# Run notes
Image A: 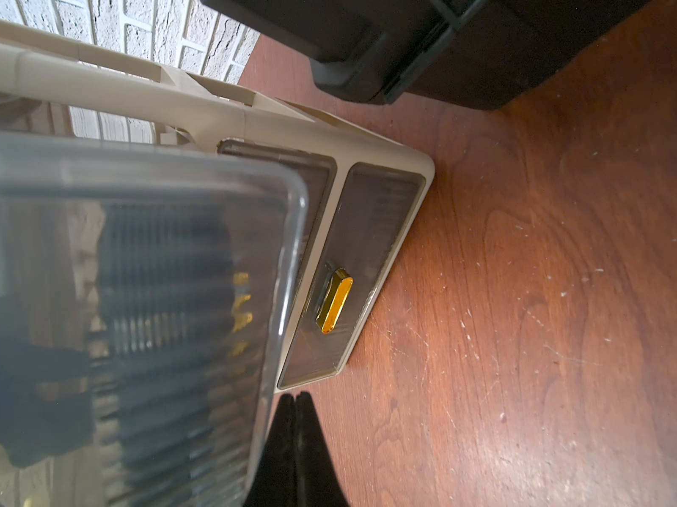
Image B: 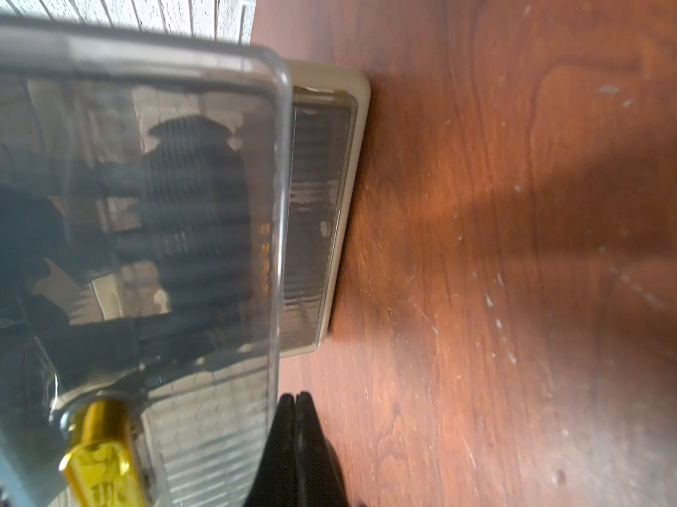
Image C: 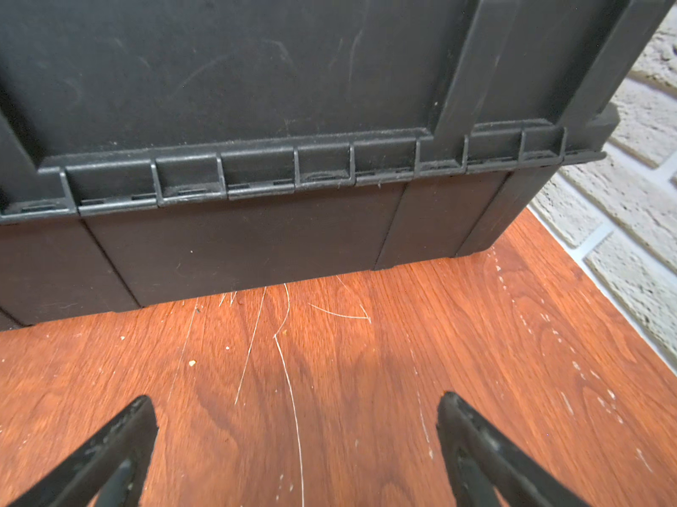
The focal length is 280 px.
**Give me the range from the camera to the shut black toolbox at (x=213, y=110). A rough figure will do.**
101 mm.

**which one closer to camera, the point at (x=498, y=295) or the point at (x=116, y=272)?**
The point at (x=116, y=272).

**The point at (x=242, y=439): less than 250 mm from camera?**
Yep.

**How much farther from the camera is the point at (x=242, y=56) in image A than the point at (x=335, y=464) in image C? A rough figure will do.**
354 mm.

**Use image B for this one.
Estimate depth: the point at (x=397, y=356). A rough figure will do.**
161 mm.

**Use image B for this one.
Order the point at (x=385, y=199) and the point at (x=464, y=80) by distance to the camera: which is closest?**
The point at (x=464, y=80).

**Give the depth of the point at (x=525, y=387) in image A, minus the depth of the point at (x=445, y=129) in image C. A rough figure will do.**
33 mm.

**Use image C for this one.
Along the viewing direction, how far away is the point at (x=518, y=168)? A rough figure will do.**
164 mm.

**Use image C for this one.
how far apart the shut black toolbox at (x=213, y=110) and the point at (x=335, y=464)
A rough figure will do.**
165 mm.

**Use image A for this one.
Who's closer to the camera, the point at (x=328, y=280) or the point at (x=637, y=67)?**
The point at (x=637, y=67).

